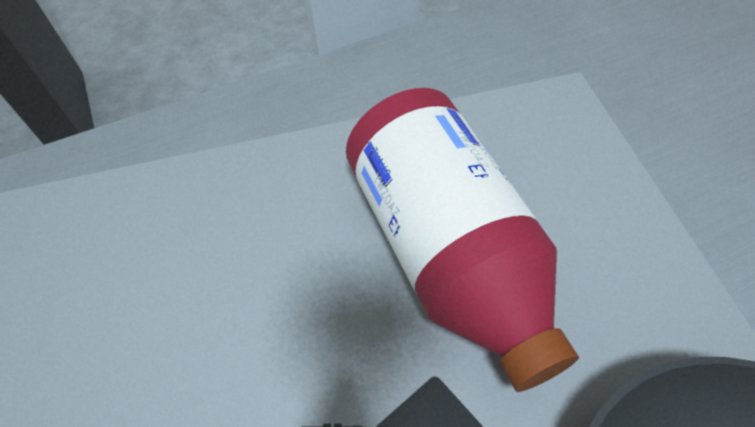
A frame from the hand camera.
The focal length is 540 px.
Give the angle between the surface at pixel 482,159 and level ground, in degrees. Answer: 34°
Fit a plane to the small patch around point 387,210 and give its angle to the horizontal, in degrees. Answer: 67°
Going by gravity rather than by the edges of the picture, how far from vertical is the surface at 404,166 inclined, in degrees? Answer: 59°
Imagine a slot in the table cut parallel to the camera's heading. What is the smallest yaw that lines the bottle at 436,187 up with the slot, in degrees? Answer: 20°
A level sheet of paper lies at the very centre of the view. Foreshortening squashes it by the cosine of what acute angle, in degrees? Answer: 33°
